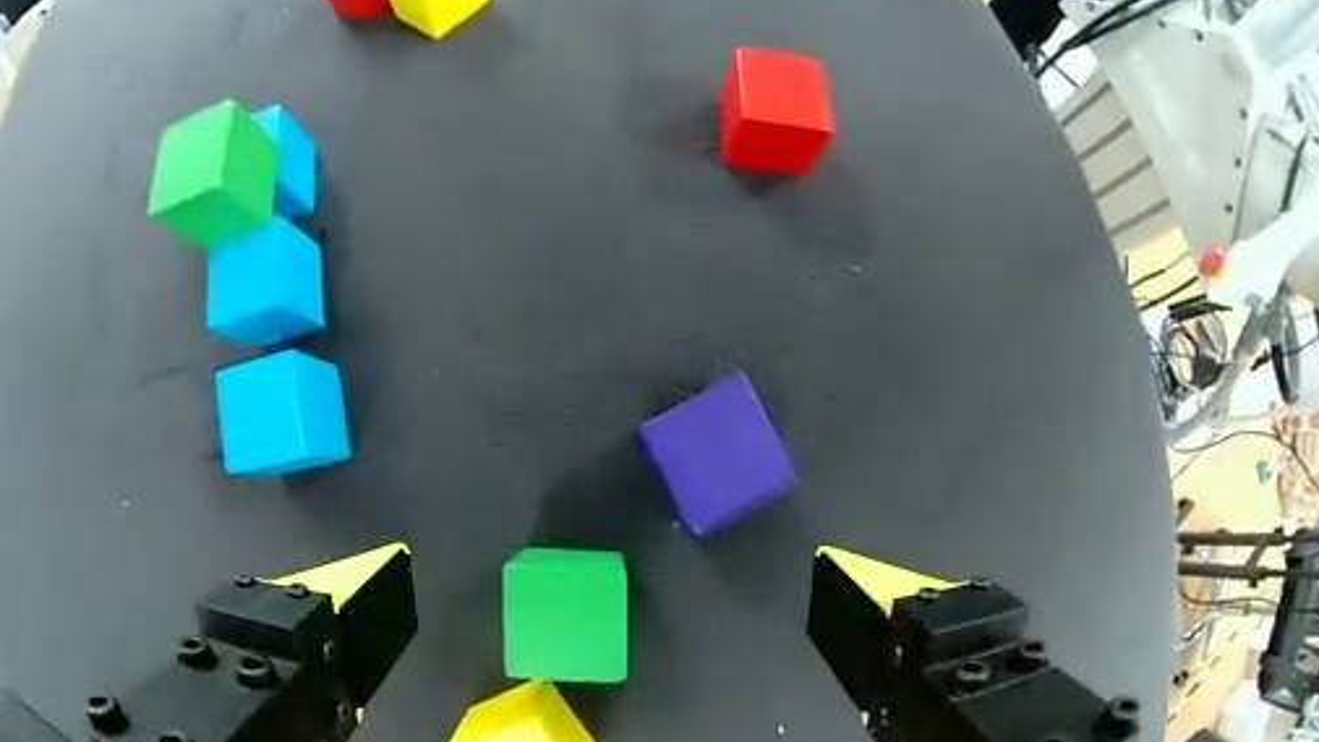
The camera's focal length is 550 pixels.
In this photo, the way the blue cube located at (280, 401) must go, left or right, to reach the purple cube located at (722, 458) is right.
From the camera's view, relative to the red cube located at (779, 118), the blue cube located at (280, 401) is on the left.
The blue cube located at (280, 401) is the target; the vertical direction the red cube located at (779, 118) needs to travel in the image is down.
